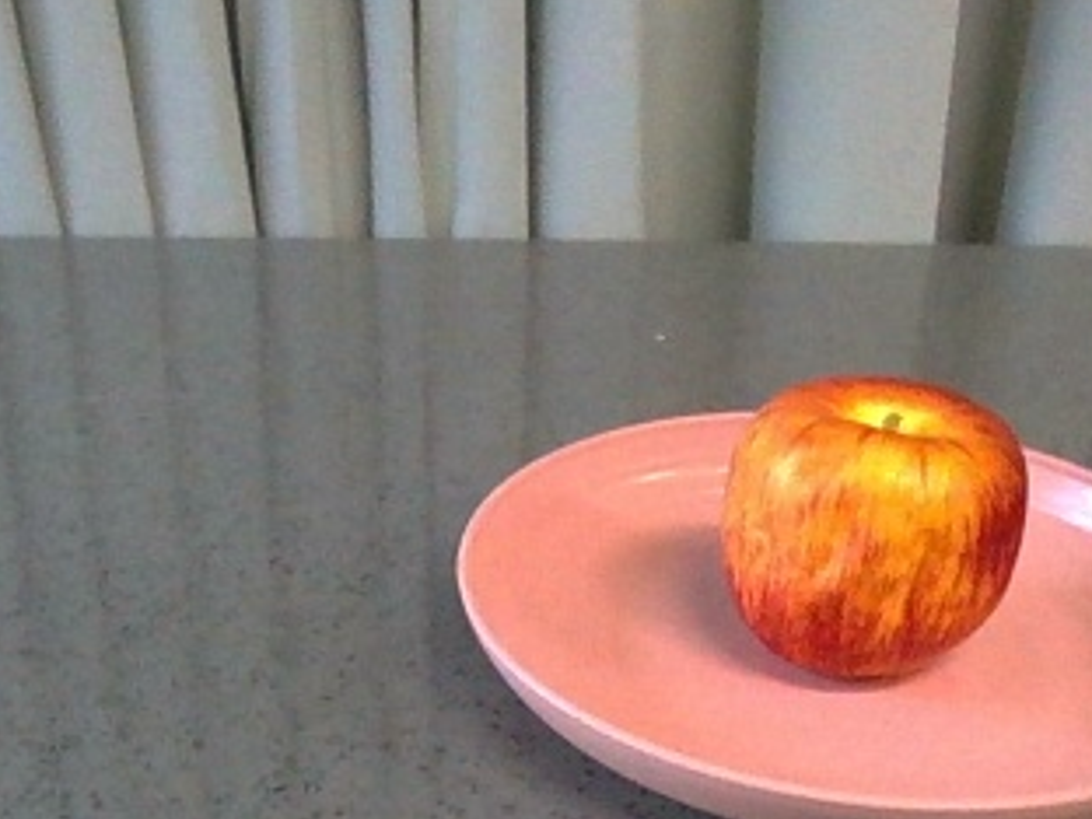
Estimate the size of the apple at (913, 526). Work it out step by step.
Real size ≈ 6.7 cm
Opposite edges: (722, 526), (1023, 526)
Size in pixels = 1023 − 722 = 301 px
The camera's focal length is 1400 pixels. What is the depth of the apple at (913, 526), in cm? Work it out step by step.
Depth = focal length × real size / size in pixels = 1400 × 6.7 / 301 = 31.2 cm
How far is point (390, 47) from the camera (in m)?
0.663
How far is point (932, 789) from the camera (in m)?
0.303
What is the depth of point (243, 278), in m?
0.653
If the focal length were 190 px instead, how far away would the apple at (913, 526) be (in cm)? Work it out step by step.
Depth = focal length × real size / size in pixels = 190 × 6.7 / 301 = 4.2 cm
